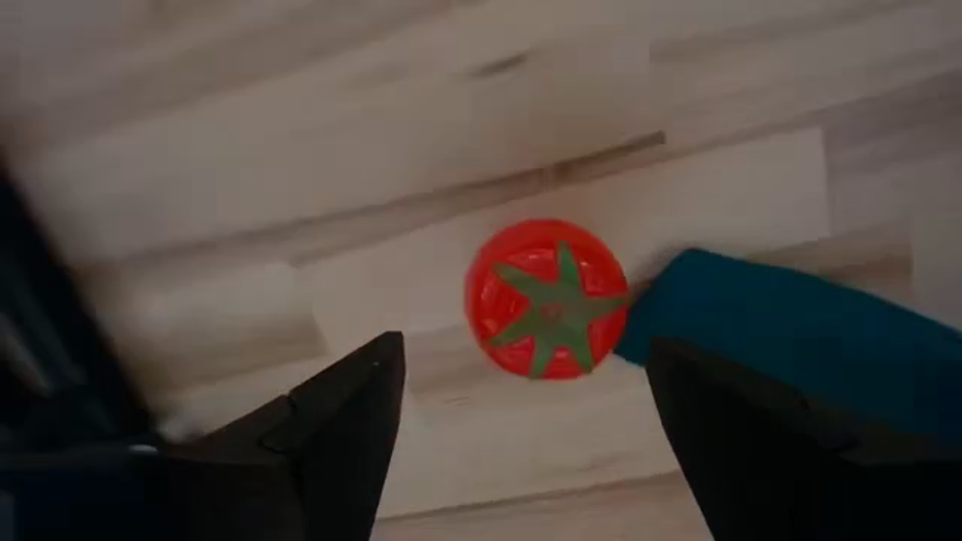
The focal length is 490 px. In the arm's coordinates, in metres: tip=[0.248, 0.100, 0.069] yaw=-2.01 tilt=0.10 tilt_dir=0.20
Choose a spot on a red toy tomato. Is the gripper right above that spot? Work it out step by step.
Red toy tomato: at (546, 286)
Going straight down, the gripper lands at: (525, 299)
Offset right in the picture ≈ 0.006 m
Offset up in the picture ≈ 0.005 m
Picture right, in the arm's axes = (cos(yaw), sin(yaw)) = (cos(-2.01), sin(-2.01)) = (-0.425, -0.905)
Picture up, in the arm's axes = (-sin(yaw), cos(yaw)) = (0.905, -0.425)
Move = offset right × picture right + offset up × picture up = 0.006 × (-0.425, -0.905) + 0.005 × (0.905, -0.425) = (0.002, -0.008) m
New position = tip + move = (0.248, 0.100) + (0.002, -0.008) = (0.250, 0.092) m
Distance to move = √(0.002² + (-0.008)²) = 0.008 m
Lined up (within 0.02 m)? 0.008 < 0.02, so yes
